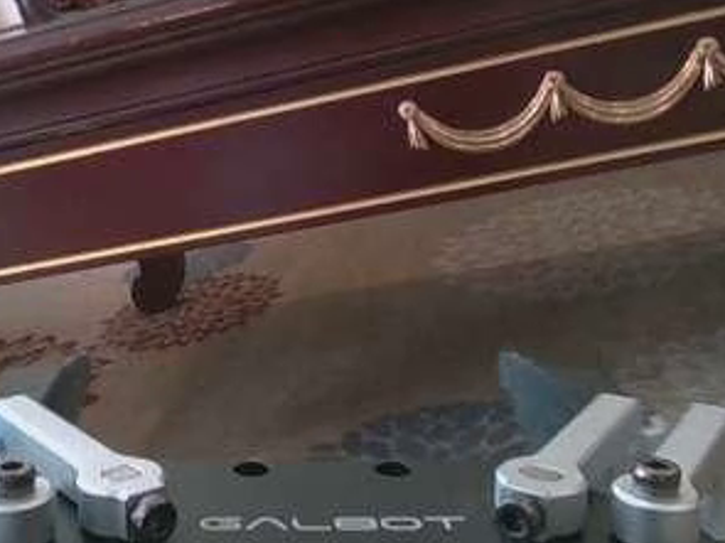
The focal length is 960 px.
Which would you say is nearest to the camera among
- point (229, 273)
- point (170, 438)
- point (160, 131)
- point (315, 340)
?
point (160, 131)

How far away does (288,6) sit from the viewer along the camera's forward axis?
27.69 inches

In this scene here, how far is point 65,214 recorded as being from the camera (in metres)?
0.81

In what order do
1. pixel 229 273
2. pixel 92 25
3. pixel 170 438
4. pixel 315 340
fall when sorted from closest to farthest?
1. pixel 92 25
2. pixel 170 438
3. pixel 315 340
4. pixel 229 273

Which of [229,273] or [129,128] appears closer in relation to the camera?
[129,128]

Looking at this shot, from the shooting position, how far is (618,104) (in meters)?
0.74

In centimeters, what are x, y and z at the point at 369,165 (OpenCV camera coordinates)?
(0.5, -8.5, 77.2)

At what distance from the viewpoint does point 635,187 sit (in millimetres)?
1654

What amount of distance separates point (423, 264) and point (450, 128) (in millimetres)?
793

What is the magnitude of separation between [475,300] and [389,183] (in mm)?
609

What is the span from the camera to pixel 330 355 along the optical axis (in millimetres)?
1295

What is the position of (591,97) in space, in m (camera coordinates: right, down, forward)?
(0.171, -0.133, 0.738)

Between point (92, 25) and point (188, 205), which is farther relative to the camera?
point (188, 205)

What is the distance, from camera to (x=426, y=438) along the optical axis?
41.34 inches

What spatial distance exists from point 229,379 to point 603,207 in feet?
2.27

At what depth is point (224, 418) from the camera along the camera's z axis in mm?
1189

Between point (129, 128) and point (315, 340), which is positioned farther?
point (315, 340)

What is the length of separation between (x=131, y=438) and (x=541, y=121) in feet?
2.25

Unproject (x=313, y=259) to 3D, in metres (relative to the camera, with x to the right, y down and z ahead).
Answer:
(-0.087, -0.024, 1.685)

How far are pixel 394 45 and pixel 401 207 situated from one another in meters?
0.13

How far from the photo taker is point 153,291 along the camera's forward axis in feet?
5.27

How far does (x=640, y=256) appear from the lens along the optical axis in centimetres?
137.7

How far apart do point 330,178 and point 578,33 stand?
0.22 meters
